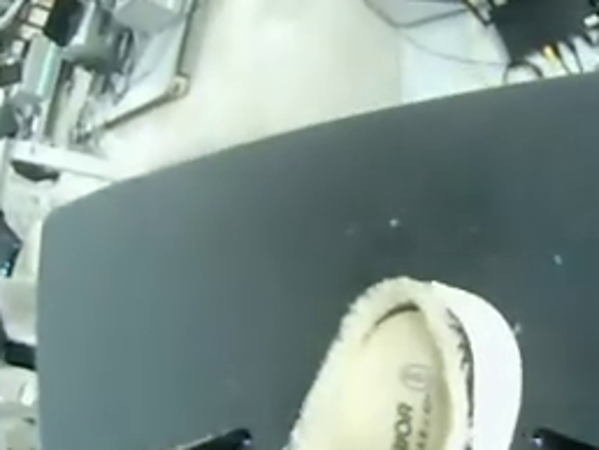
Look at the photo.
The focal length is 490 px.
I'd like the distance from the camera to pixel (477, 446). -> 6.9 in.
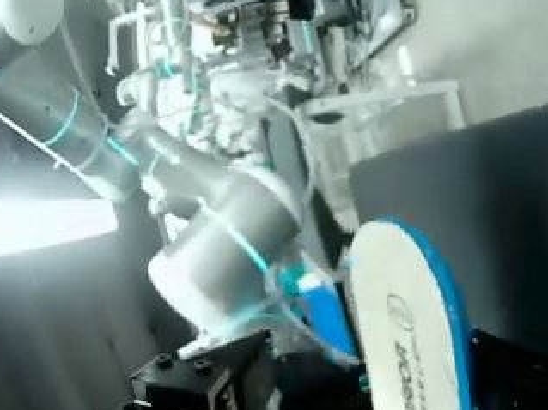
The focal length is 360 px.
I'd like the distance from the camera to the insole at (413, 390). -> 4.3 in.
